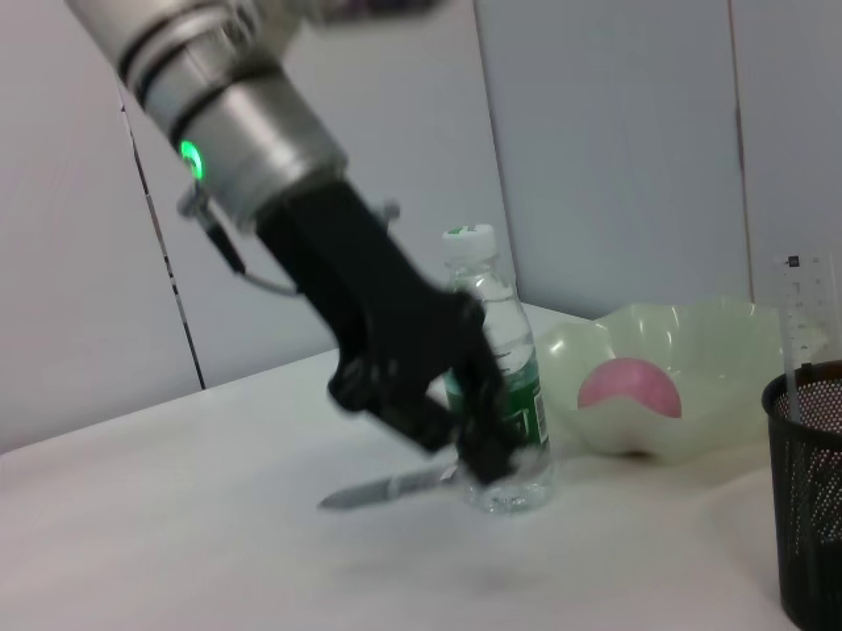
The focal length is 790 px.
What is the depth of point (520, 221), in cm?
96.8
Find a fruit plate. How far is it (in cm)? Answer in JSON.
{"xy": [711, 342], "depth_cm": 63.1}
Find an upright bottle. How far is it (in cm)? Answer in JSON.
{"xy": [499, 381], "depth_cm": 38.2}
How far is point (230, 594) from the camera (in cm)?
46.9
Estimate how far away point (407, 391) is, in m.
0.34
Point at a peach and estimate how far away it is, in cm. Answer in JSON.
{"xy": [630, 392], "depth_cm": 51.9}
